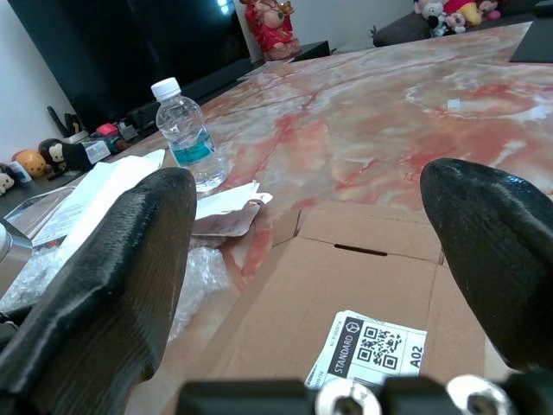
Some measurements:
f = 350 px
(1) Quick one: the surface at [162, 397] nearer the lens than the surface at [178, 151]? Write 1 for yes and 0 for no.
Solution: 1
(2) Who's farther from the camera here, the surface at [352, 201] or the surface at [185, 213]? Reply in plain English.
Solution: It would be the surface at [352, 201].
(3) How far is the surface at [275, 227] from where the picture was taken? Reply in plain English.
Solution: It's roughly 33 cm from the lens.
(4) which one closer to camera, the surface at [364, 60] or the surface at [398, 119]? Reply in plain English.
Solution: It's the surface at [398, 119].
